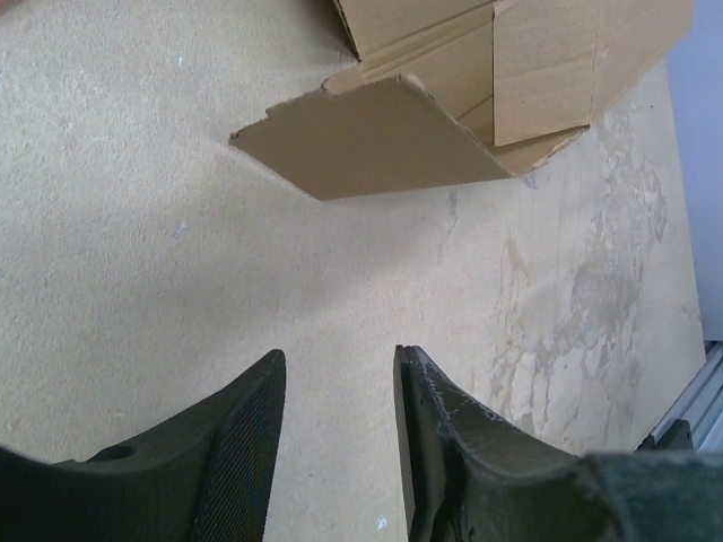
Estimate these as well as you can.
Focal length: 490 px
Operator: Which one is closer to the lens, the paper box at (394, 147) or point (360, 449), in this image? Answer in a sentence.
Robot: From the camera's viewpoint, the closer of the paper box at (394, 147) and point (360, 449) is the paper box at (394, 147).
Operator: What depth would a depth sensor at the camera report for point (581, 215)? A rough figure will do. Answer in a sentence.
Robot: The camera sees point (581, 215) at a depth of 37 centimetres.
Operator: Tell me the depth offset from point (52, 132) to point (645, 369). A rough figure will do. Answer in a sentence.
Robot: Compared with point (52, 132), point (645, 369) is farther from the lens by 29 centimetres.
